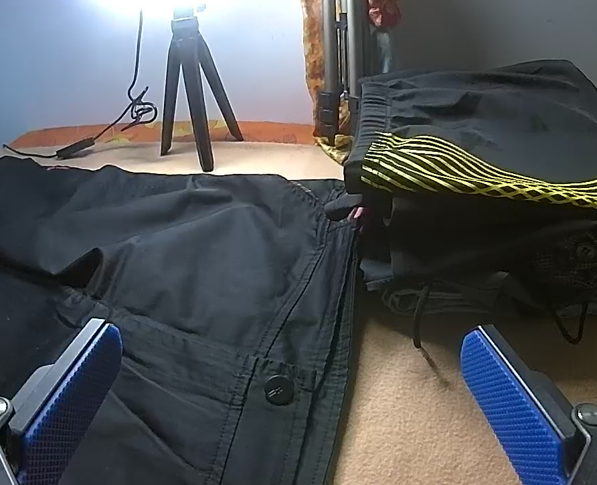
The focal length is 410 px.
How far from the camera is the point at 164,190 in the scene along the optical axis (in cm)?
43.7

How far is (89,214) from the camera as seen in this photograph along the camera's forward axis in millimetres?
383

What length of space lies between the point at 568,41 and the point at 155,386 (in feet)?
2.140

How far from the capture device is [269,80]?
57.7 centimetres

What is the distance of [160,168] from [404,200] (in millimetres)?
348

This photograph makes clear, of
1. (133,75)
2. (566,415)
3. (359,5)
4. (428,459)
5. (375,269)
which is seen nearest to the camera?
(566,415)

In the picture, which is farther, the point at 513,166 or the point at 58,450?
the point at 513,166

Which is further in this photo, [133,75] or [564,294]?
[133,75]

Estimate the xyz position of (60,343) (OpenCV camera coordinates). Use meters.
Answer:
(-0.168, 0.076, 0.258)

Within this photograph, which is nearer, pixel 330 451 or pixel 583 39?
pixel 330 451

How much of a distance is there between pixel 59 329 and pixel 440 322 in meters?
0.275

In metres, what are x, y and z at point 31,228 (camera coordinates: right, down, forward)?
(-0.266, -0.008, 0.357)

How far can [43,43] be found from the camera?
0.593 m

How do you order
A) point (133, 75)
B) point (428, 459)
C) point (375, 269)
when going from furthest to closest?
point (133, 75) > point (375, 269) > point (428, 459)

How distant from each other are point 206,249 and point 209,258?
0.039 ft

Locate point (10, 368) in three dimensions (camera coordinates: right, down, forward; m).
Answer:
(-0.199, 0.094, 0.233)

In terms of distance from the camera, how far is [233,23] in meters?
0.528

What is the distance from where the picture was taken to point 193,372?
258mm

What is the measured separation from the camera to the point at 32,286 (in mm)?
306

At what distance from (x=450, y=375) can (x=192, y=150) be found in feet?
1.406

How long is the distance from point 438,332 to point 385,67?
332 mm

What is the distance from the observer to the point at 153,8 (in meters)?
0.510

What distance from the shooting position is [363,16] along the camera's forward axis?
0.447 m
